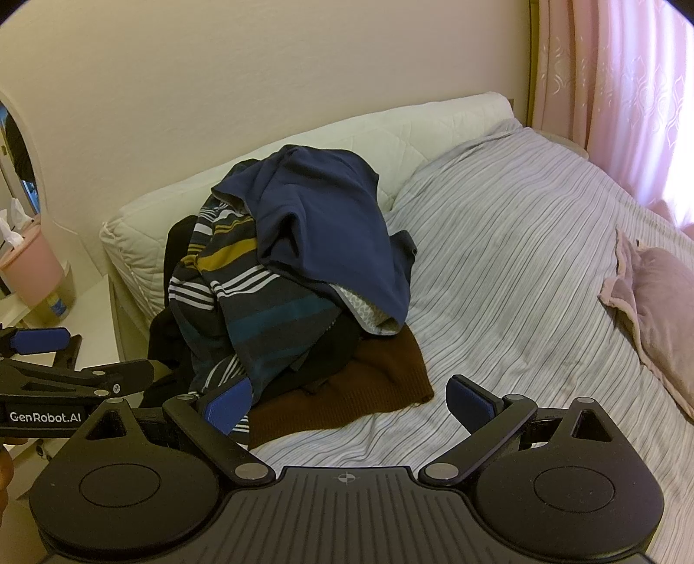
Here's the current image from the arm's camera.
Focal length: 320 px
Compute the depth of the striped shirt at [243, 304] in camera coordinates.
~410 mm
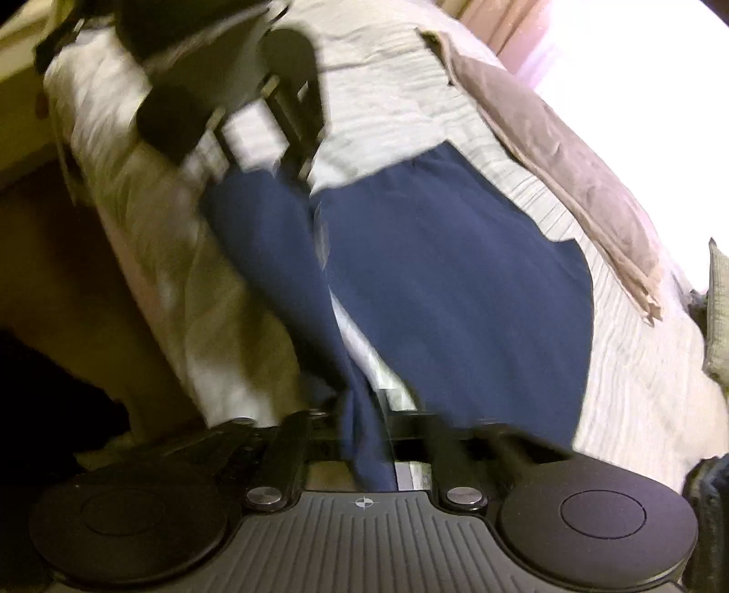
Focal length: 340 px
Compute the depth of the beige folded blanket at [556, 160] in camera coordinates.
~502 mm
